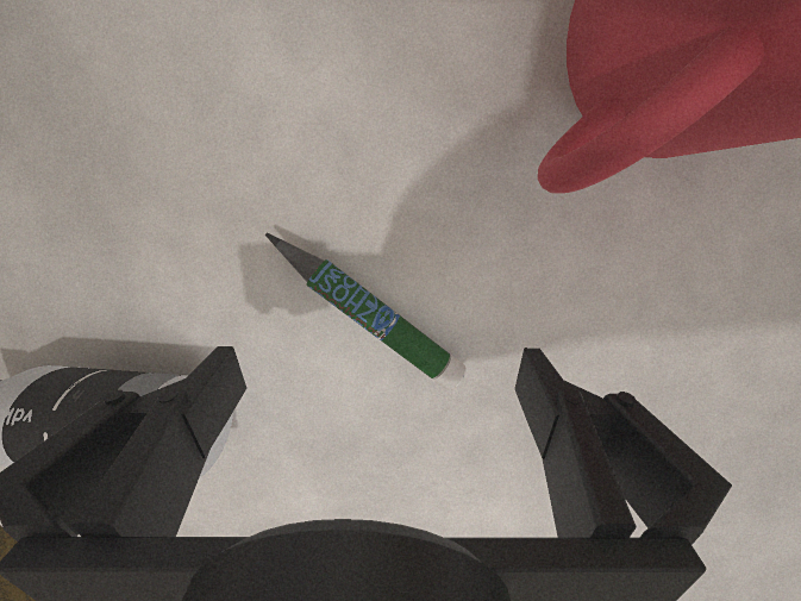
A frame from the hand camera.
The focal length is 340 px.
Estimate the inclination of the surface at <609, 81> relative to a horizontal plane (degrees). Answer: 90°.
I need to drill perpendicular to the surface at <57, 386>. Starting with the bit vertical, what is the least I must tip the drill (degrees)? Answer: 73°.
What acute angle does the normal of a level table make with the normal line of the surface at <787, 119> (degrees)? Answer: 90°.
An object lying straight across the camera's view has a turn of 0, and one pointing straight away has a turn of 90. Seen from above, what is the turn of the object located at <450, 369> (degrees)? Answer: 38°.
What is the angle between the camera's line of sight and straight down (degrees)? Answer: 18°.
